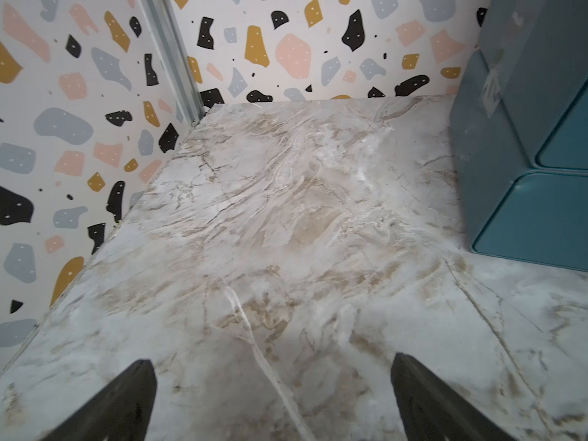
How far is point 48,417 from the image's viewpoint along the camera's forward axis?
0.481ft

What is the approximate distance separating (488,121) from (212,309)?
267mm

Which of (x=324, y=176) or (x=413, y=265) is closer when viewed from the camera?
(x=413, y=265)

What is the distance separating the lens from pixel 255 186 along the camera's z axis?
0.960 ft

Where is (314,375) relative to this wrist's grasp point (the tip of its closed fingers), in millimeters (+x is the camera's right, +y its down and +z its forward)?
(21, 40, 65)

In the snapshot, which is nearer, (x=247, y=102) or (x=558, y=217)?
(x=558, y=217)

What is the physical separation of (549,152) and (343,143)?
216 mm

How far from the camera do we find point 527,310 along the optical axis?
18.0cm

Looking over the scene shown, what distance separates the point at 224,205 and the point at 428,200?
0.212 meters

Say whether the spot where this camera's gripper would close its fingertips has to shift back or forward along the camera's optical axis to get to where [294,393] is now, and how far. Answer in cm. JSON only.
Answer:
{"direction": "forward", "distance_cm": 5.9}

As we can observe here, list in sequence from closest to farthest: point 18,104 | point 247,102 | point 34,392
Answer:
point 34,392 < point 18,104 < point 247,102

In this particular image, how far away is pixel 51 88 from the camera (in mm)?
255

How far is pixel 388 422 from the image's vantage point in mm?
141

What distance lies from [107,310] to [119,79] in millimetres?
308

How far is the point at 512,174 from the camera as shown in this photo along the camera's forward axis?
16.7 cm

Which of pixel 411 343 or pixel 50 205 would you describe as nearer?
pixel 411 343

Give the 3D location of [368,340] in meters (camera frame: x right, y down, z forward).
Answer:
(0.050, 0.077, 0.171)

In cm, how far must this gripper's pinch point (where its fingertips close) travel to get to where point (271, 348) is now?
8.4

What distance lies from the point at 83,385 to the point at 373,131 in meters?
0.392

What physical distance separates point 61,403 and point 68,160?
0.808 ft

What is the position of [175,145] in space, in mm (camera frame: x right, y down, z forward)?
(-224, -130, 452)

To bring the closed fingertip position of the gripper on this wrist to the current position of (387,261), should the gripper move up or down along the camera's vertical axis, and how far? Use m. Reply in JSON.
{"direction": "up", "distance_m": 0.021}

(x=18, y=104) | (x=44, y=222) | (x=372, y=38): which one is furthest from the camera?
(x=372, y=38)

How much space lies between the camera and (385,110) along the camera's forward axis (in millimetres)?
393

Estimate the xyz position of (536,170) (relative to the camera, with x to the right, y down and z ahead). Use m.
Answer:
(0.137, -0.026, 0.154)

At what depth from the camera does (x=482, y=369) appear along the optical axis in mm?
157

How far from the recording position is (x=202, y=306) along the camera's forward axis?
19.4cm
